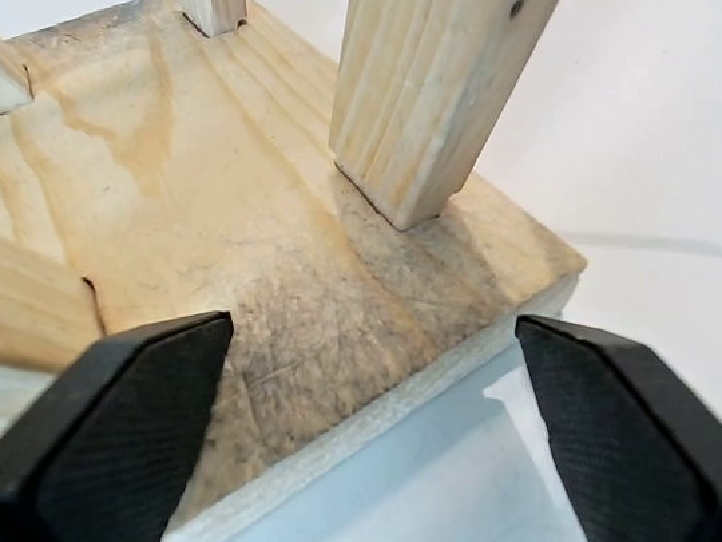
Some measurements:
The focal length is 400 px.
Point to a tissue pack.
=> I can't answer that: there isn't a tissue pack in the photo.
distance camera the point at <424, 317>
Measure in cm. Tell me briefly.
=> Roughly 10.1 centimeters from the viewpoint.
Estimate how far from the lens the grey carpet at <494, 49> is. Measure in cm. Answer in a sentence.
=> I don't see the grey carpet anywhere in the frame.
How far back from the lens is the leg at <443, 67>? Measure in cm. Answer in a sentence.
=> It's about 9.1 centimeters away.
